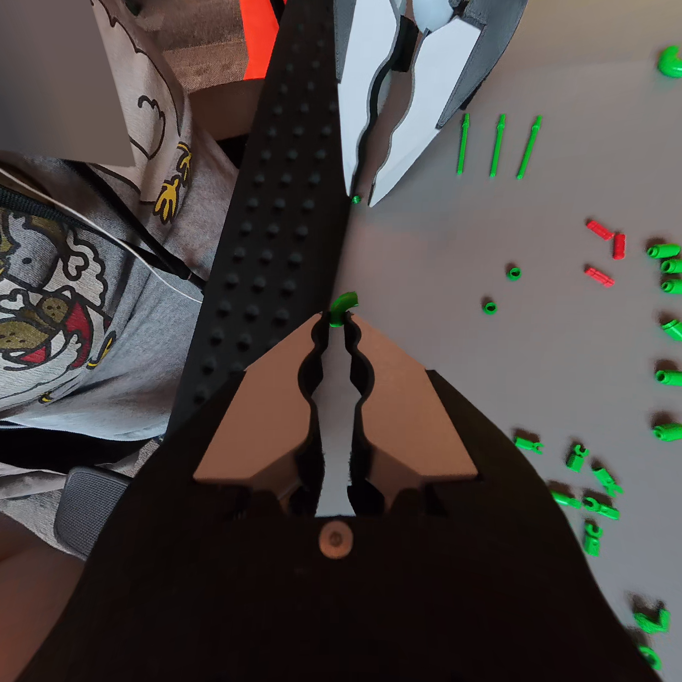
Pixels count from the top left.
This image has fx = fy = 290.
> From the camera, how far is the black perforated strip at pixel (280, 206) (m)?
0.217
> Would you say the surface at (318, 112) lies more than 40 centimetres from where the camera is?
no
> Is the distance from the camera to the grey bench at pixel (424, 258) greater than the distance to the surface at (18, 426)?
no
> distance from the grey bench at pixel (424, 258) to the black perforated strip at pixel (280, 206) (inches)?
4.5
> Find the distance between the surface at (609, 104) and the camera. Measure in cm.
19.4
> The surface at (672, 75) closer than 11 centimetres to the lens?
no
